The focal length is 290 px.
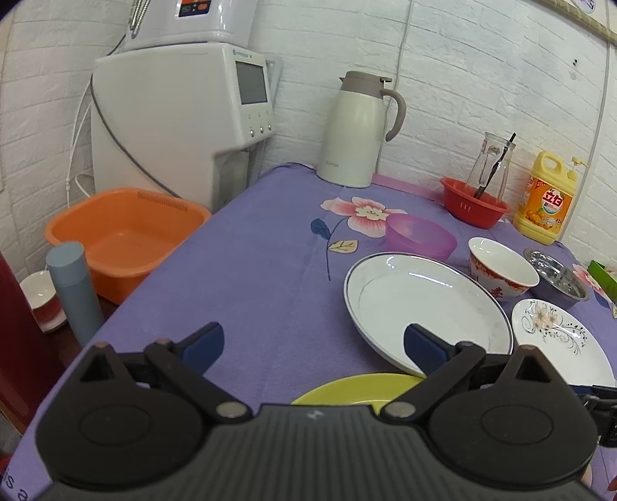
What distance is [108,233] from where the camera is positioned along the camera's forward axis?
54.7cm

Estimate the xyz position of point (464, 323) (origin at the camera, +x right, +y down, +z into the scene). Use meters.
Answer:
(0.151, 0.070, 0.265)

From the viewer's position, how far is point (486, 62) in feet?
1.70

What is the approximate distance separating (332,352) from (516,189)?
0.76 m

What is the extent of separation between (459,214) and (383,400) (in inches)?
20.36

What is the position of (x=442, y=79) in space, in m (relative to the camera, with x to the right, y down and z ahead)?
(0.311, -0.444, 0.573)

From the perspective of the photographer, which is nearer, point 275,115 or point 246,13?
point 246,13

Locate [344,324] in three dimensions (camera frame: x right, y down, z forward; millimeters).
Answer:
(23, 61, 252)

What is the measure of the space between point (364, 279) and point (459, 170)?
0.57 m

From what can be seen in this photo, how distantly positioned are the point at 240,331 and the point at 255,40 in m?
0.73

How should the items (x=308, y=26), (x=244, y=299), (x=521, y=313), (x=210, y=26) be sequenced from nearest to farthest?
(x=244, y=299), (x=521, y=313), (x=210, y=26), (x=308, y=26)

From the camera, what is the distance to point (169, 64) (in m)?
0.42

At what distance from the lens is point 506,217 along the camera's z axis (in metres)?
0.69

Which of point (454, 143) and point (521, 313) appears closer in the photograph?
point (521, 313)

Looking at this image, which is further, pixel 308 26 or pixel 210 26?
pixel 308 26

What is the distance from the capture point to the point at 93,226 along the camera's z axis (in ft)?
1.64

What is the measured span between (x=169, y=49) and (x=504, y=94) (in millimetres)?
802

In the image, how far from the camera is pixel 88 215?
0.48 m

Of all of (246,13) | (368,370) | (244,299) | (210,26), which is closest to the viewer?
(368,370)

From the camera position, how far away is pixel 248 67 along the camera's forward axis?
50.4 cm

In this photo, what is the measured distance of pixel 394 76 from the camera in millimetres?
595

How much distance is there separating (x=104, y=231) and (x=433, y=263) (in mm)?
672

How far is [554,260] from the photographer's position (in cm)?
38.9
